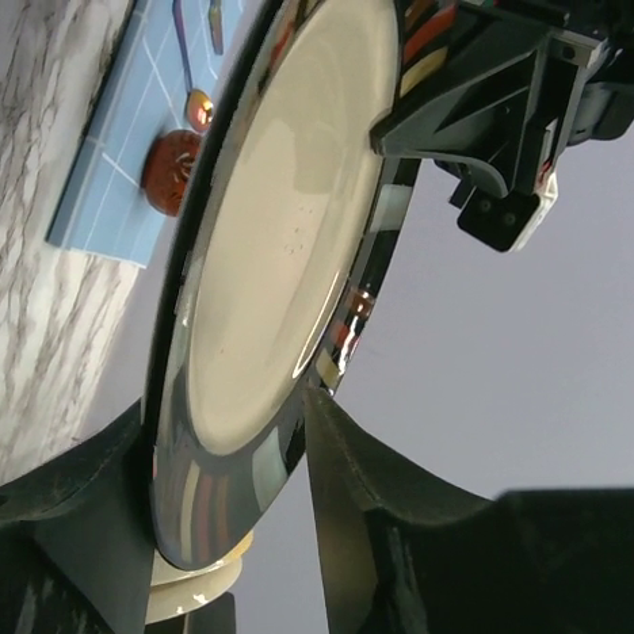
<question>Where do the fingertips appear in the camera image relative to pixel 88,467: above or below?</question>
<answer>The fingertips appear above pixel 88,467 in the camera image.</answer>
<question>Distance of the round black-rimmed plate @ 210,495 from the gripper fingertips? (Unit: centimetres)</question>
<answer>3.9 centimetres in a straight line.</answer>
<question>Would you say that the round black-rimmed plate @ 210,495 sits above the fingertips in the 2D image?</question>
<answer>No.</answer>
